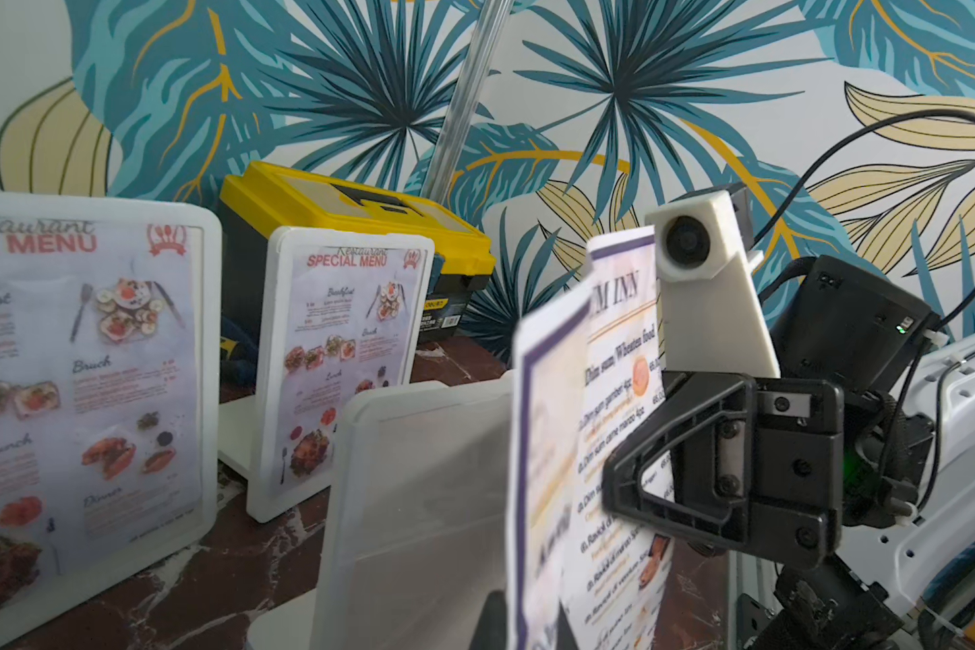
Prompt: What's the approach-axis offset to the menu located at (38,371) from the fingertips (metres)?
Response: Approximately 0.132 m.

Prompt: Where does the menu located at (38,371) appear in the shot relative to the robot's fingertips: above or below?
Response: In the shot, the menu located at (38,371) is above the robot's fingertips.

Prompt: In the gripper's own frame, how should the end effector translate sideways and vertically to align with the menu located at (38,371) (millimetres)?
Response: The gripper should go 237 mm left and 22 mm down.

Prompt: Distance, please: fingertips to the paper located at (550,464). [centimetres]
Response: approx 3.6 cm

